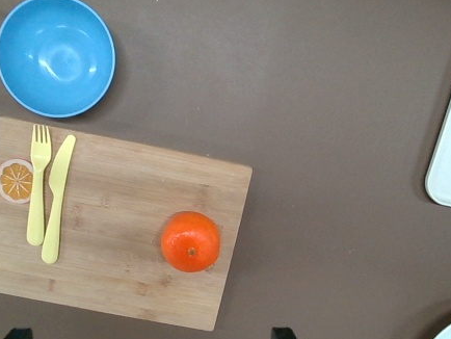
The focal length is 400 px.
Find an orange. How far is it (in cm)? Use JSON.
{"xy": [190, 241], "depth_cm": 48.2}
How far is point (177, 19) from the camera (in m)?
0.500
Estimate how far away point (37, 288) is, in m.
0.547
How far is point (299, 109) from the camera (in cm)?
52.4
